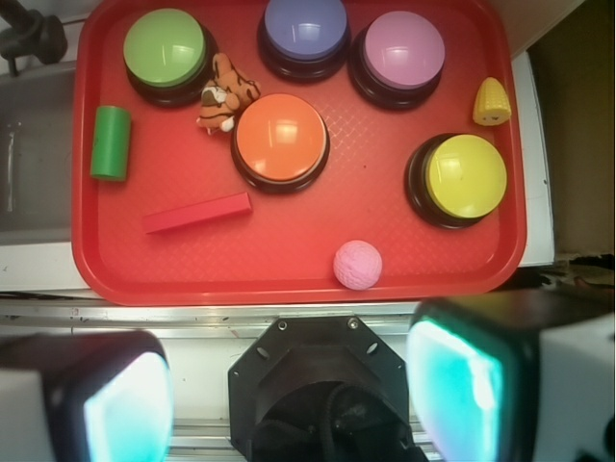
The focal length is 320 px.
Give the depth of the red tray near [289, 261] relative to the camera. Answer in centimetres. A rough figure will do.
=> About 29 cm from the camera.
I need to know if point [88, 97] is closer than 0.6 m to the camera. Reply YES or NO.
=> YES
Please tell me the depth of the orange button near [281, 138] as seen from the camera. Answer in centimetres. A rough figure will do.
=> It's 25 cm away.
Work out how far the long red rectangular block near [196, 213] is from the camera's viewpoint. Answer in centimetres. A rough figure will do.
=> Close to 26 cm.
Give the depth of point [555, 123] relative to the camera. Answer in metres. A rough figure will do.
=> 0.29 m.
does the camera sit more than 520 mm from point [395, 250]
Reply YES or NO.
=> NO
